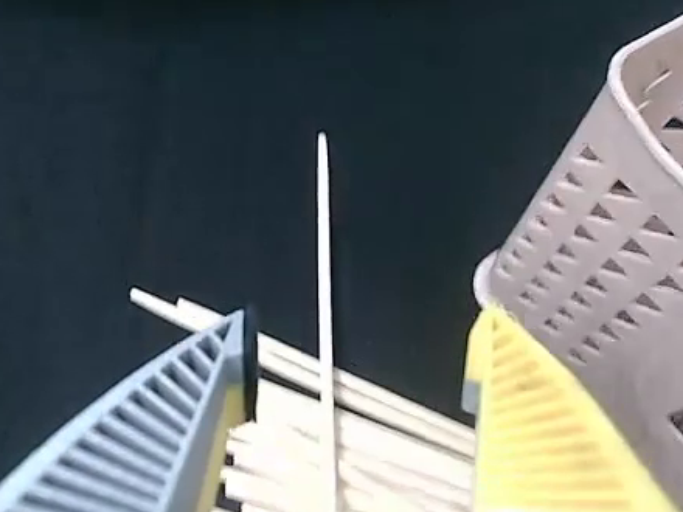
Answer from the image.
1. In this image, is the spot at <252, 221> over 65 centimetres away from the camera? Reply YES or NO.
NO
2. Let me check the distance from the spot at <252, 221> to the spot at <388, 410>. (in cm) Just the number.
11.6
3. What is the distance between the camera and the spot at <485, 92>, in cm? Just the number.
41.8
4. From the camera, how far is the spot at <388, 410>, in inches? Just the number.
12.8
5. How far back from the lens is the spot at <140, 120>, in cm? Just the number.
38.1
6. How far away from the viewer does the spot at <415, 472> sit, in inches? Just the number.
12.3
